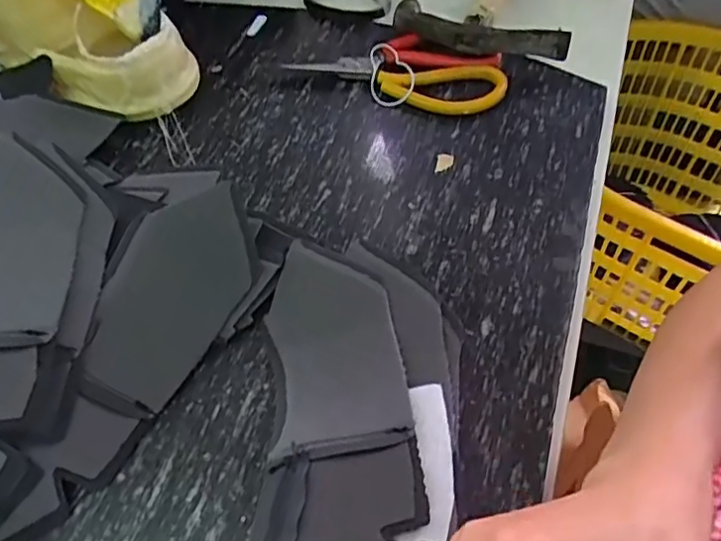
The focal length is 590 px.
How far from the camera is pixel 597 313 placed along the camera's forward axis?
90.9cm

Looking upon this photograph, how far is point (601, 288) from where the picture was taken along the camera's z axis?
2.839ft

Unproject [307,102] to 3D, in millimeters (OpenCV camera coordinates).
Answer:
(-41, -131, 467)

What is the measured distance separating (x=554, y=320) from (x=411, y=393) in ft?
0.355

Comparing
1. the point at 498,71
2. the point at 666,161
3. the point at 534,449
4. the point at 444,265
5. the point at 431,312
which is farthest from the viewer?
the point at 666,161

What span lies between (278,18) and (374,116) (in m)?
0.150

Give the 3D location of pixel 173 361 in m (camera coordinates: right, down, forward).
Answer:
(-0.104, 0.050, 0.331)

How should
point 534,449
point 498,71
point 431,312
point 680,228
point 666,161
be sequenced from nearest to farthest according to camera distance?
point 534,449
point 431,312
point 498,71
point 680,228
point 666,161

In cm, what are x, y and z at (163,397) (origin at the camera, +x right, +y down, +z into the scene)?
(-10.7, 6.9, 32.4)

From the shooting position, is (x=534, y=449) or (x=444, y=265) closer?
(x=534, y=449)

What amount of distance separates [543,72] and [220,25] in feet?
0.917

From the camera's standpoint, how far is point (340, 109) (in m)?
0.467

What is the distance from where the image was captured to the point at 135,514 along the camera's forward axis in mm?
295

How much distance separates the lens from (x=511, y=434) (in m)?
0.317

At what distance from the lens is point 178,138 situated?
0.446 meters

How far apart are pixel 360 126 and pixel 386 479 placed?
27.5cm

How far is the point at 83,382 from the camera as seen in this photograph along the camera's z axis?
12.04 inches

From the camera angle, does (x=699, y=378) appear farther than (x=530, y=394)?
No

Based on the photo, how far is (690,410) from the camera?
25.6cm

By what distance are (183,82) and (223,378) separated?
238 millimetres

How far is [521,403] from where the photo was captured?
1.072 feet

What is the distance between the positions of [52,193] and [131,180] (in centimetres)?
6.6

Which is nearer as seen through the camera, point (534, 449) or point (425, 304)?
point (534, 449)
